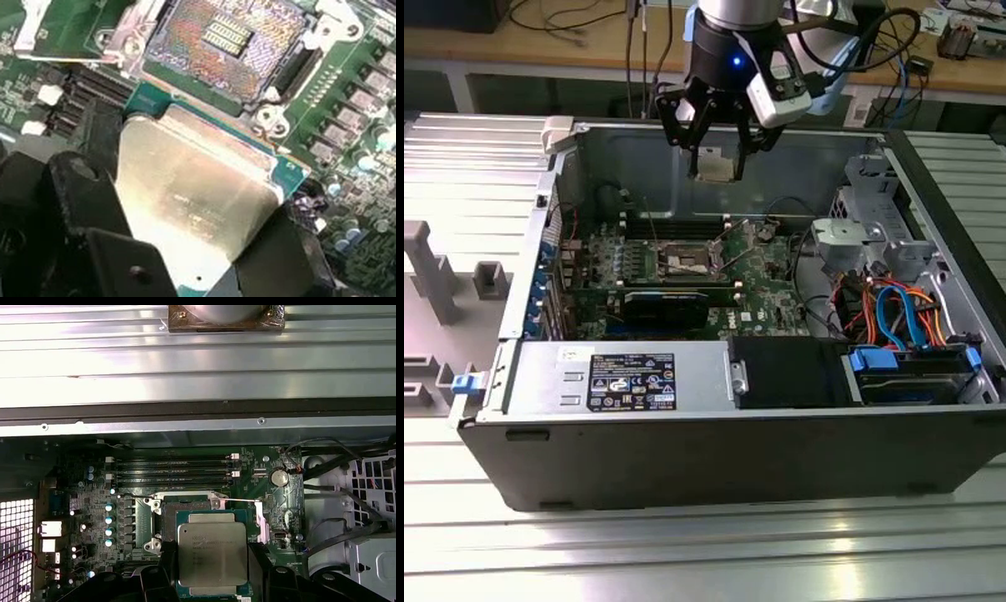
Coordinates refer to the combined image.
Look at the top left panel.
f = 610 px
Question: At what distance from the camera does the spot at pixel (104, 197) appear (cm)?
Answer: 10.8 cm.

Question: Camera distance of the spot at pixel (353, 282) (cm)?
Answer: 35.5 cm.

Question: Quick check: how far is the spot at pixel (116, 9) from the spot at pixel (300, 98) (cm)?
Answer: 9.5 cm.

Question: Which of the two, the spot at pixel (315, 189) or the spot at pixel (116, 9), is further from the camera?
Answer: The spot at pixel (315, 189).

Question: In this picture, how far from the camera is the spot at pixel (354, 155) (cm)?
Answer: 31.2 cm.

